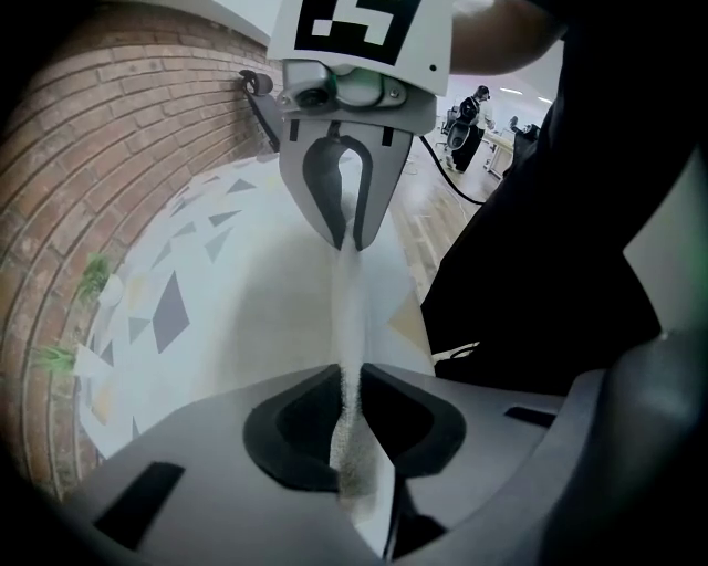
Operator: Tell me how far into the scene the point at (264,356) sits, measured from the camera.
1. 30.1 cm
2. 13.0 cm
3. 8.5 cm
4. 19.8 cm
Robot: 2
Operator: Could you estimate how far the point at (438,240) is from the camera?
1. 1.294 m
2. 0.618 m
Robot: 1
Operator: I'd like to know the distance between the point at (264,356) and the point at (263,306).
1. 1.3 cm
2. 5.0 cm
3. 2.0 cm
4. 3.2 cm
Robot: 2
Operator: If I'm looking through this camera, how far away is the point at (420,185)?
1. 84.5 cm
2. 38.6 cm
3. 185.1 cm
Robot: 3
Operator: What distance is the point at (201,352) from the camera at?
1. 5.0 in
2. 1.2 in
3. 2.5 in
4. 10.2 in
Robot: 1
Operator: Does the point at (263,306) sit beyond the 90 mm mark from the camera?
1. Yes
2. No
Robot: 1
